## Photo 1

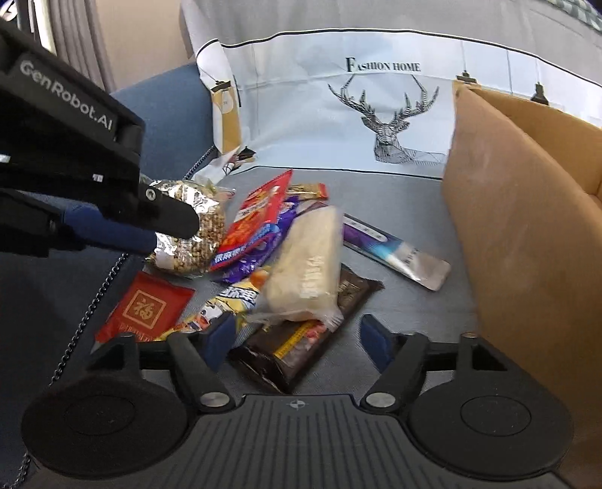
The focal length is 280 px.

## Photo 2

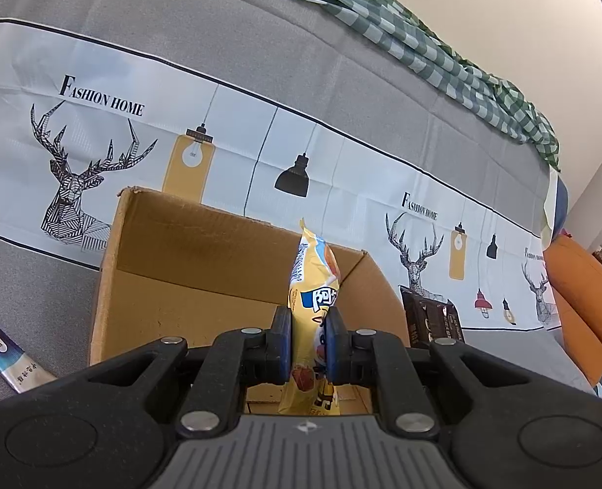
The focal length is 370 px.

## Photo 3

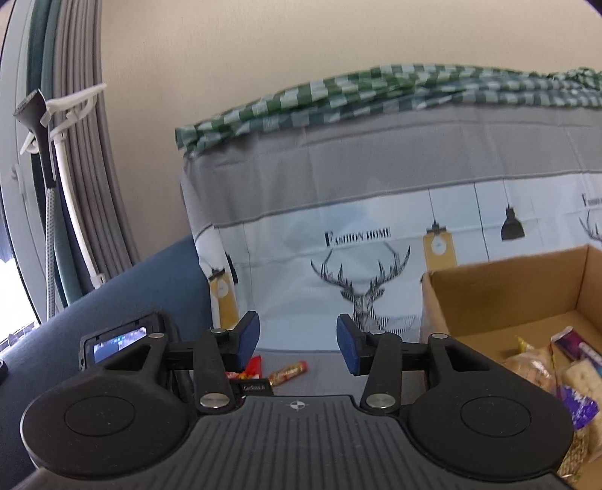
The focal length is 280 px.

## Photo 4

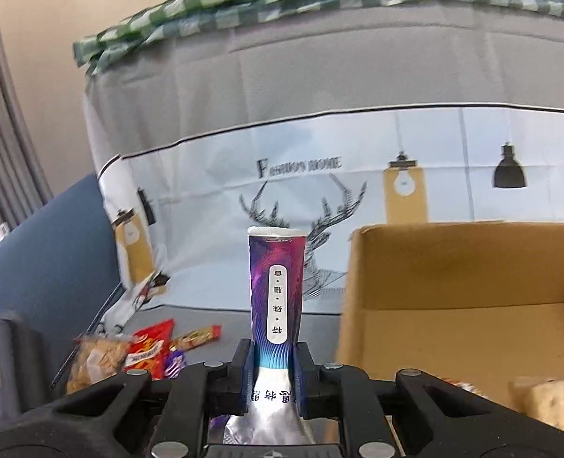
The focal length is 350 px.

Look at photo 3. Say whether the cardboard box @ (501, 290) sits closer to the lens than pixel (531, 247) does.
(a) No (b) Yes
b
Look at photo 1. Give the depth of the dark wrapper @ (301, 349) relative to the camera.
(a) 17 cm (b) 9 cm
a
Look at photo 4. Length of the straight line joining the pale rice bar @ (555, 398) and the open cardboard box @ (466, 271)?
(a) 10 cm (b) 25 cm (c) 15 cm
c
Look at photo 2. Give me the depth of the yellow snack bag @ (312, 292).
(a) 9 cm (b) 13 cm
b
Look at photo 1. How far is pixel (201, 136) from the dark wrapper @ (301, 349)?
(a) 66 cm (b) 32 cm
b
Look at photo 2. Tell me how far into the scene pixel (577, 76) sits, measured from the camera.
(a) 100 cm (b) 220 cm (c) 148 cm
a
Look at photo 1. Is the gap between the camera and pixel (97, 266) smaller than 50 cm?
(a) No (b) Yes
b
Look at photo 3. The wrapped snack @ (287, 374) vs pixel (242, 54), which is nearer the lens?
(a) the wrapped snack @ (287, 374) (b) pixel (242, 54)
a
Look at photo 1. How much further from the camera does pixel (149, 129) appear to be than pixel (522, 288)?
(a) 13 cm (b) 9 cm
a
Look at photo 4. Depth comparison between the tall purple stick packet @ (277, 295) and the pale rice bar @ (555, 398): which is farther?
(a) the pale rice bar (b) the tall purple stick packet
a
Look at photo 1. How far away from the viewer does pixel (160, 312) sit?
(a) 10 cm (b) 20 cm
b
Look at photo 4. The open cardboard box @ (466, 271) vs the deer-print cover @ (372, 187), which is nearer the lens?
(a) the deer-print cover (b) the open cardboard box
b
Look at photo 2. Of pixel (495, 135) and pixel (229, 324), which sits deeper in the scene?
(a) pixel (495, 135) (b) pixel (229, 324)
a
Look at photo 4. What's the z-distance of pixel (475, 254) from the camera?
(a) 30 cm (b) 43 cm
a
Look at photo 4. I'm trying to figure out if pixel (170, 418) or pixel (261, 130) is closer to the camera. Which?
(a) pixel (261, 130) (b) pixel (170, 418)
b
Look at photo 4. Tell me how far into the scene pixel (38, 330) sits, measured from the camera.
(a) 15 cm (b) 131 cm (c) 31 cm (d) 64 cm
c
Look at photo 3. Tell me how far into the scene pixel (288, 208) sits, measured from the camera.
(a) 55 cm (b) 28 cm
a
